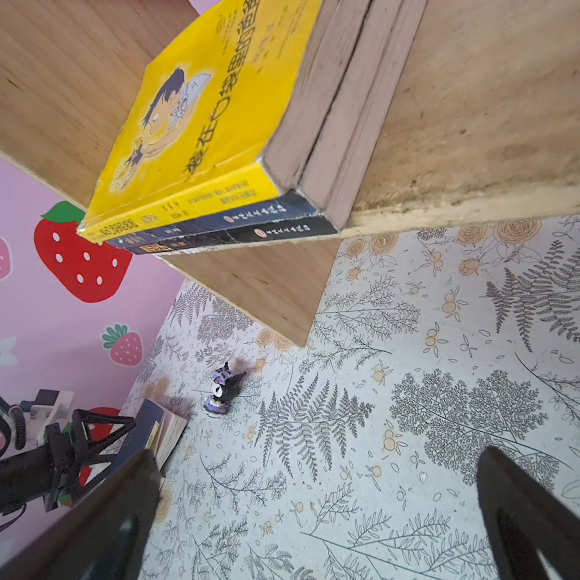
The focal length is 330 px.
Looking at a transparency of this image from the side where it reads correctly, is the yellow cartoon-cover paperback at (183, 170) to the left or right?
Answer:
left
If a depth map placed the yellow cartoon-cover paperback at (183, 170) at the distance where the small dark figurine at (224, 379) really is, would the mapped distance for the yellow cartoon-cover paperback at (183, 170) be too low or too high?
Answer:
too high
